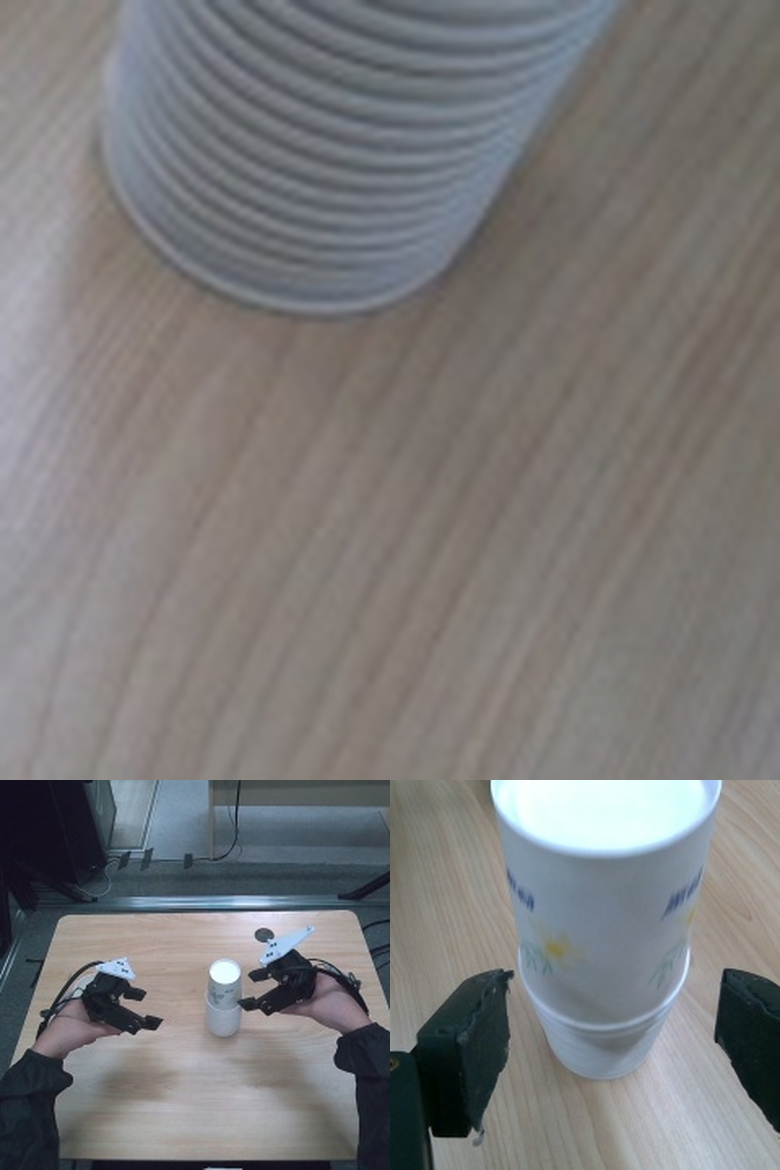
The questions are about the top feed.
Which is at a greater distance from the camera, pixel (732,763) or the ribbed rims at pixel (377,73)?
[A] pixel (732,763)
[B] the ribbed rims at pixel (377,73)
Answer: A
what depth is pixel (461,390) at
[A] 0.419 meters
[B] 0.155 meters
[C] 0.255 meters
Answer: C
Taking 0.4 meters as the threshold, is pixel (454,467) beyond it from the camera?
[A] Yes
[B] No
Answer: B
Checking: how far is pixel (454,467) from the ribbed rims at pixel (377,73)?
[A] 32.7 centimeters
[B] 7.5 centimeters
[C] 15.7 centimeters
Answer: B
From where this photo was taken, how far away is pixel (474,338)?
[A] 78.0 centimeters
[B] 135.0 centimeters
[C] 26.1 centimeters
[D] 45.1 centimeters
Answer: C
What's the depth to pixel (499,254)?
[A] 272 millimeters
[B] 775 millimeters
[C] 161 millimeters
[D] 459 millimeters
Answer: A
